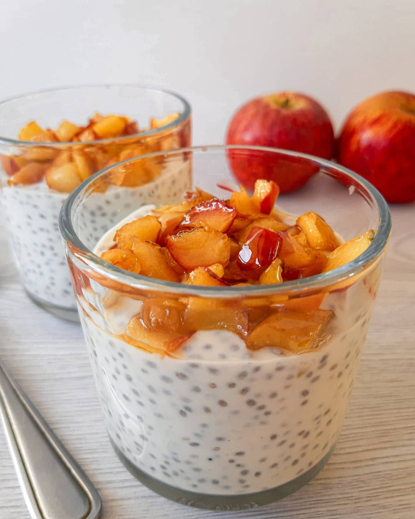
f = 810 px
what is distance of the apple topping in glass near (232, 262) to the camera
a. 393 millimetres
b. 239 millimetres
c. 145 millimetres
b
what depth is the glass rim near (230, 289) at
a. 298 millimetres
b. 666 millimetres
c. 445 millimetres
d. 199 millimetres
d
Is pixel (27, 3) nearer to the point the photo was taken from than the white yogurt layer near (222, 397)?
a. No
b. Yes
a
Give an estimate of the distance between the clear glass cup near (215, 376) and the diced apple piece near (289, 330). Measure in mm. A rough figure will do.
22 millimetres
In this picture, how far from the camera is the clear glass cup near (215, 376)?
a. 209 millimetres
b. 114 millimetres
a
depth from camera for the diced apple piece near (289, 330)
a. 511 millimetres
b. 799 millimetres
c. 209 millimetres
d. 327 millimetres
c
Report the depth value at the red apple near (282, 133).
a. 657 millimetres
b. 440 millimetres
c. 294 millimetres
b
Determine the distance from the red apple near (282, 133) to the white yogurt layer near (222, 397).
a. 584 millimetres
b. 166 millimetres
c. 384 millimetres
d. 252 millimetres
d
